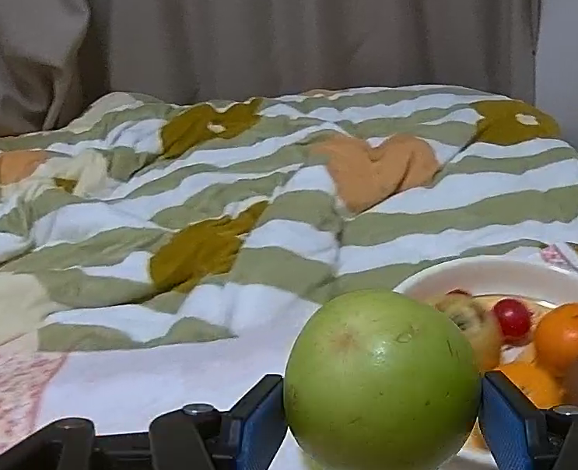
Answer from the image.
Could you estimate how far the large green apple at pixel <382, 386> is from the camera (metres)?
0.125 m
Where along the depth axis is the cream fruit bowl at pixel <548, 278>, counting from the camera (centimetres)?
42.9 cm
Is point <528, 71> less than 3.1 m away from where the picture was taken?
yes
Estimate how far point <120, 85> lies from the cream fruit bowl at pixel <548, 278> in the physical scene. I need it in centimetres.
124.9 cm
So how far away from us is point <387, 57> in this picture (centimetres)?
147.8 cm
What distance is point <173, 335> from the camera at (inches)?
26.6 in
